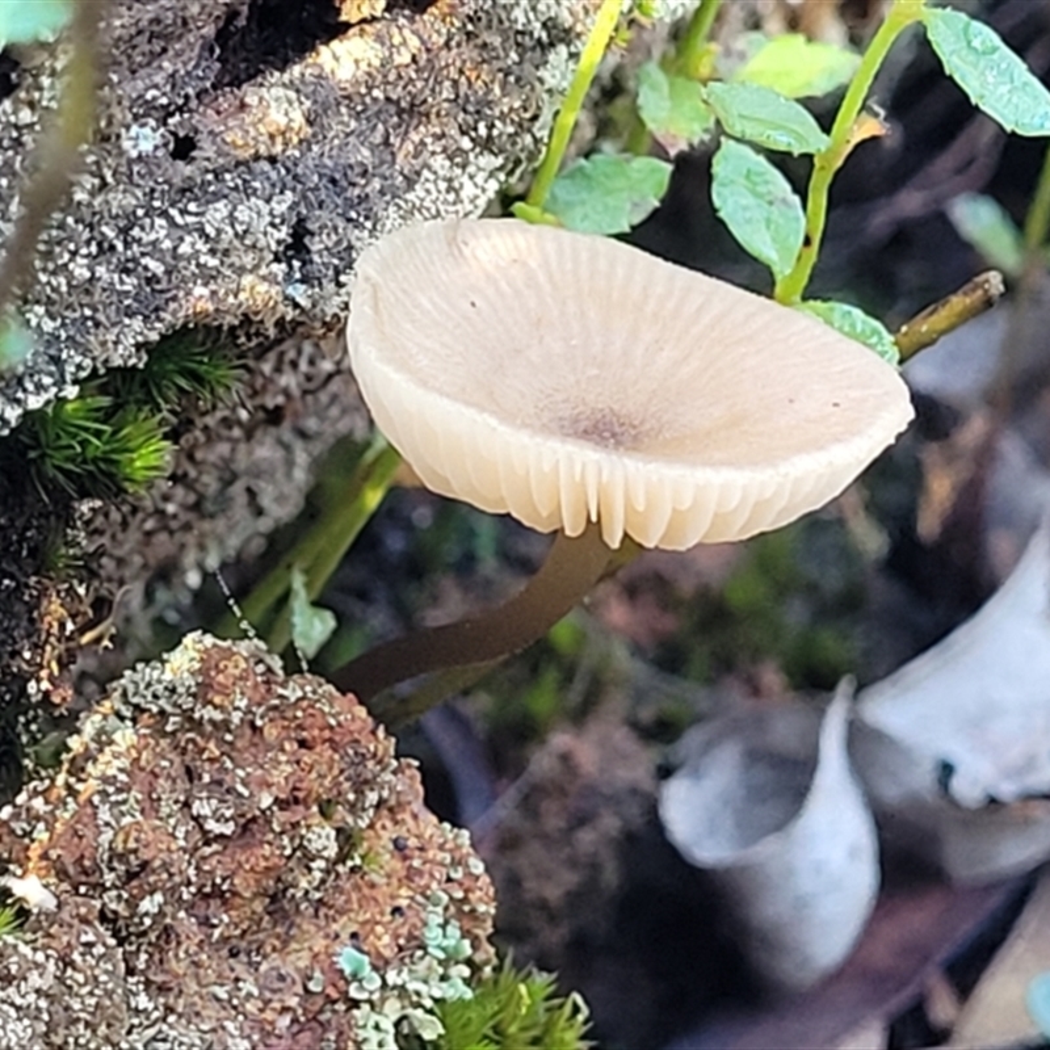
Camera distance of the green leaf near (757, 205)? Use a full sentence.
From the lens, the green leaf near (757, 205) is about 12.6 cm away.
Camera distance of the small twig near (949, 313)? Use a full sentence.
From the lens, the small twig near (949, 313) is about 13.3 cm away.
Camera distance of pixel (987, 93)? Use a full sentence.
From the lens, pixel (987, 93) is about 11.6 cm away.
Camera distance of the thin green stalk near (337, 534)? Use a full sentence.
From the lens, the thin green stalk near (337, 534) is about 14.3 cm away.
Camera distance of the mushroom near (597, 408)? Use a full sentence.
From the lens, the mushroom near (597, 408) is about 12.5 cm away.
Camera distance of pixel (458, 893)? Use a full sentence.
From the lens, pixel (458, 893) is about 12.1 cm away.
